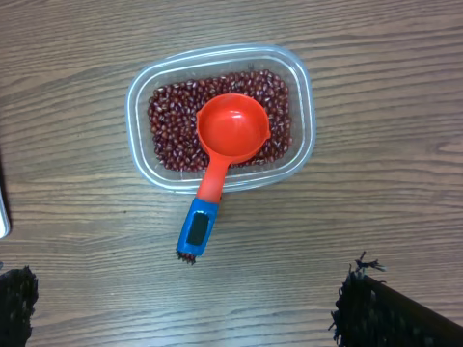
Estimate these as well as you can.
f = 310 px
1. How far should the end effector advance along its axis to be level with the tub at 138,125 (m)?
0.196 meters or so.
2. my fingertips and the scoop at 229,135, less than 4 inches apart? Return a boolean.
false
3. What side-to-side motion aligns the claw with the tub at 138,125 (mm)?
Roughly 48 millimeters to the left.
